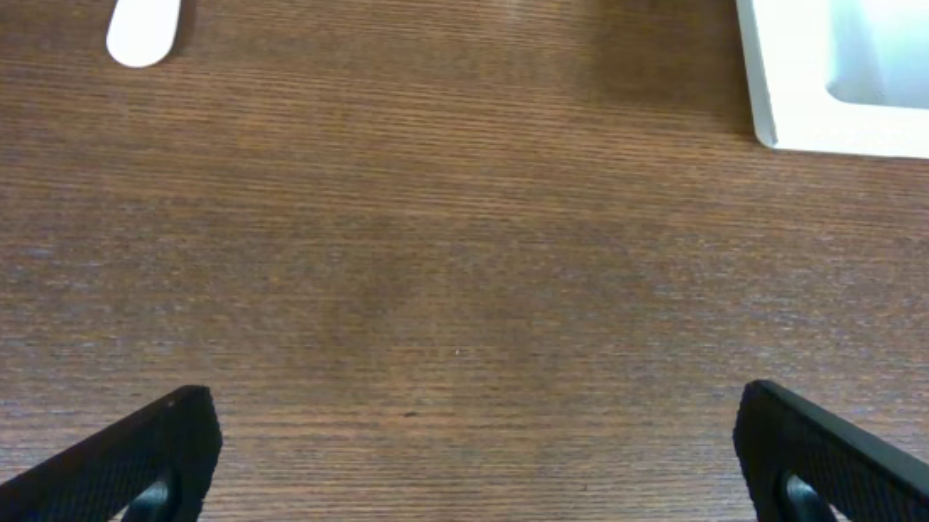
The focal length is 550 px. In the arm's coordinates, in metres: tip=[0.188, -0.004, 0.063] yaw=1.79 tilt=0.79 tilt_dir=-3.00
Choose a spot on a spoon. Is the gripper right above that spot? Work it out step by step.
Spoon: at (144, 24)
Where the gripper would land: (457, 409)
Error right in the picture ~ -0.115 m
Error up in the picture ~ 0.129 m
Picture right, in the arm's axes = (cos(yaw), sin(yaw)) = (cos(1.79), sin(1.79)) = (-0.217, 0.976)
Picture up, in the arm's axes = (-sin(yaw), cos(yaw)) = (-0.976, -0.217)
Move = error right * picture right + error up * picture up = -0.115 * (-0.217, 0.976) + 0.129 * (-0.976, -0.217) = (-0.101, -0.140) m
Target = tip + move = (0.188, -0.004) + (-0.101, -0.140) = (0.087, -0.144) m
Length of the move = sqrt((-0.101)**2 + (-0.140)**2) = 0.173 m
Lined up (within 0.02 m)? 0.173 >= 0.02, so no
